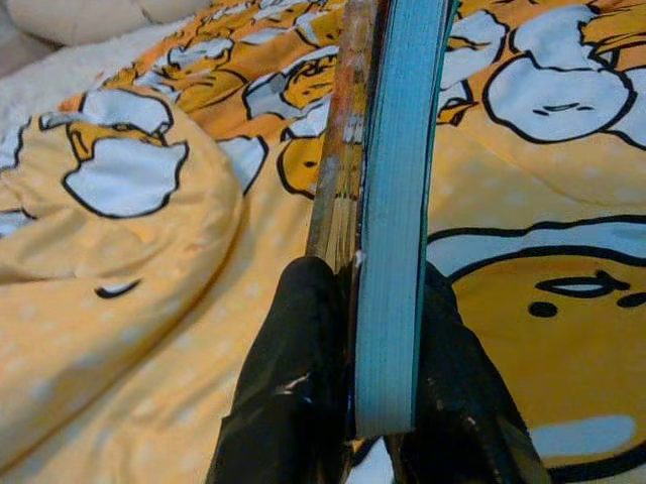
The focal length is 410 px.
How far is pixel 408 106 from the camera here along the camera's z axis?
0.224 feet

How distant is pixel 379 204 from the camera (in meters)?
0.065

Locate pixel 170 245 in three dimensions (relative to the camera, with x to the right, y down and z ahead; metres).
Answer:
(-0.114, 0.005, 0.309)

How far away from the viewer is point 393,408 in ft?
0.199

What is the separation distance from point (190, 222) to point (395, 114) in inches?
11.01

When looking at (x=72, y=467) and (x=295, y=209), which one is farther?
(x=295, y=209)

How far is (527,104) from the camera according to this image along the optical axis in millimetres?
321

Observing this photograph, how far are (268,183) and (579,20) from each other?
1.170 feet

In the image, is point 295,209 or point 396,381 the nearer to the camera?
point 396,381

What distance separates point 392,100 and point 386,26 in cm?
1.3

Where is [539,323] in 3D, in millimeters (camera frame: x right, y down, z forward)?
(101, 39, 189)

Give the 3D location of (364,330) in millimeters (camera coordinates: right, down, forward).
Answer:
(7, 14, 62)

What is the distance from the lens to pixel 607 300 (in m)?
0.186

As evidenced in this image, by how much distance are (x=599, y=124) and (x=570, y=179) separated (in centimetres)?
6.8

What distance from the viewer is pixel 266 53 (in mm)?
599

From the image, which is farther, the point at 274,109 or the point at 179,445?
the point at 274,109

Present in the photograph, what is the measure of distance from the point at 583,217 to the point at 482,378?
203mm

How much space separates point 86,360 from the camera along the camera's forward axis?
9.50 inches

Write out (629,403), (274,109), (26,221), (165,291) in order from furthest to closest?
1. (274,109)
2. (26,221)
3. (165,291)
4. (629,403)

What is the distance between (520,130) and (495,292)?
0.153m

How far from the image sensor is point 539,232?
222 mm

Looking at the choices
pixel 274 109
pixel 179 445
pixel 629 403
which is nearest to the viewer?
pixel 629 403

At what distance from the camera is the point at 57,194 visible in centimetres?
40.3
